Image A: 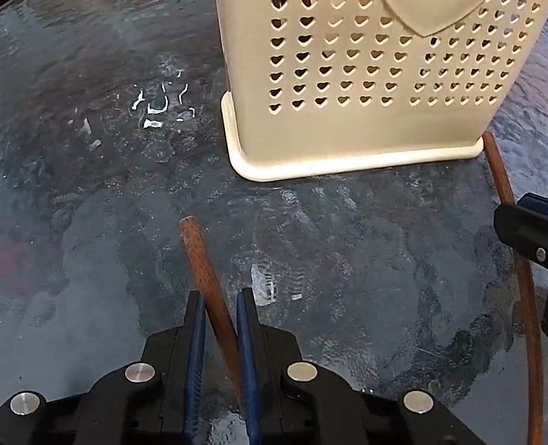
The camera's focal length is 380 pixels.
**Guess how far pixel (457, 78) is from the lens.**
12.8 cm

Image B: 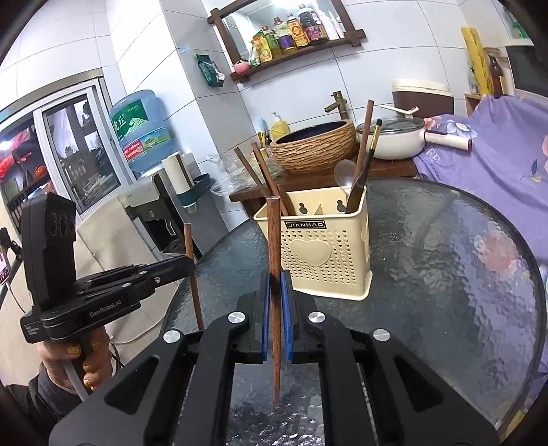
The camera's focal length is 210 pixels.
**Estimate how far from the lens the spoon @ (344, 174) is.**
25.1 cm

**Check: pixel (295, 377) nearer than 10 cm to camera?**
no

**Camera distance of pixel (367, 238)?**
26.1 cm

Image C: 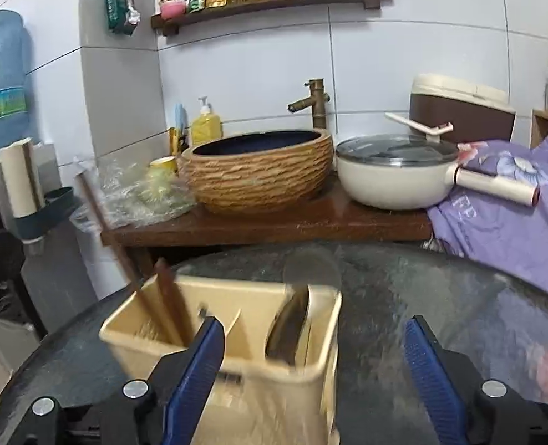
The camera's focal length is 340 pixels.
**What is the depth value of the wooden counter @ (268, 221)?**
72.9 cm

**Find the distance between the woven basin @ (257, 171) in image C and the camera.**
70.0 cm

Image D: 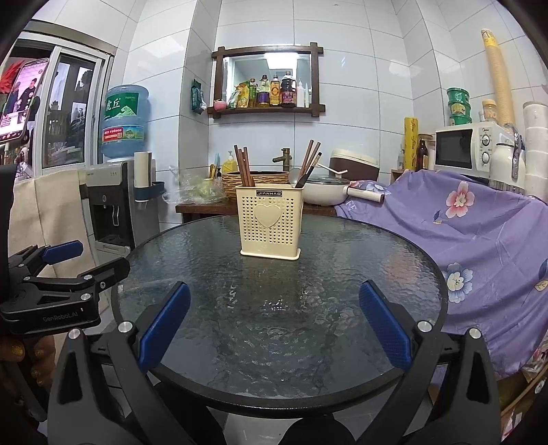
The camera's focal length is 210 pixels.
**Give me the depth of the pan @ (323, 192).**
92.9 cm

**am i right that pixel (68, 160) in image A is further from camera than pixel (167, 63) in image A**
no

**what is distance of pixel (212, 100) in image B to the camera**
88.0 cm

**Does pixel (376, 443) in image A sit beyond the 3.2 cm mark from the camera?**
yes

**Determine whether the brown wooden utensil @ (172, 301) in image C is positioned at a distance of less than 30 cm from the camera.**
yes

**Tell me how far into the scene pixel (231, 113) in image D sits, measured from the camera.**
126.6 cm

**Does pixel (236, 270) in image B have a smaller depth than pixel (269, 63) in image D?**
yes

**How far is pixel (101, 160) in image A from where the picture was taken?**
16.6 cm

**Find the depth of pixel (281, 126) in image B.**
107.3 cm

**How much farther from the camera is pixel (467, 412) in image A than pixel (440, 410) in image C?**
4.2 cm

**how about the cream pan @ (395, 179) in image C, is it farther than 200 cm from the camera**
no

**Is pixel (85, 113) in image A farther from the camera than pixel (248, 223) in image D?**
no

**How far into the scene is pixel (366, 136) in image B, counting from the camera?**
20.9 cm

